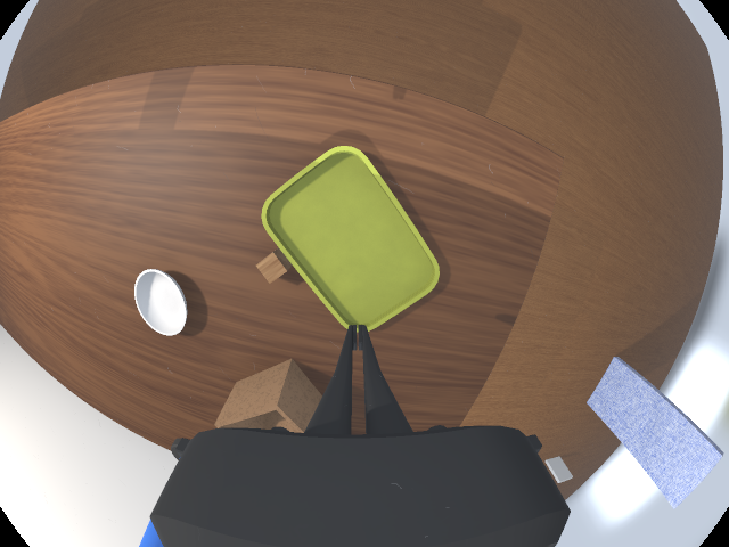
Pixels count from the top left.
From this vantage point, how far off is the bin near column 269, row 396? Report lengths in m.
0.24 m
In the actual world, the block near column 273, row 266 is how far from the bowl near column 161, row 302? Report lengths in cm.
17 cm
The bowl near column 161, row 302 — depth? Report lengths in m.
0.26 m
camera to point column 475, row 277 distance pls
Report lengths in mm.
270 mm
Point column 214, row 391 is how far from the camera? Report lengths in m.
0.30 m
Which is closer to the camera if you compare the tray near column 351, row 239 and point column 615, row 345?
The tray near column 351, row 239
